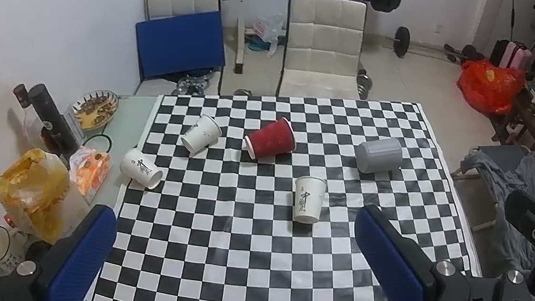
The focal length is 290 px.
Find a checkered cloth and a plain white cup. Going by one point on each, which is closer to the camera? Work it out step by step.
Checkered cloth: pixel (209, 264), depth ≈ 55.3 cm
Plain white cup: pixel (136, 166), depth ≈ 66.4 cm
Comparison: 55.3 < 66.4
Closer: checkered cloth
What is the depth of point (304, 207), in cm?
58.6
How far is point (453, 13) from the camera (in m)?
2.25
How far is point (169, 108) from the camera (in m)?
0.90
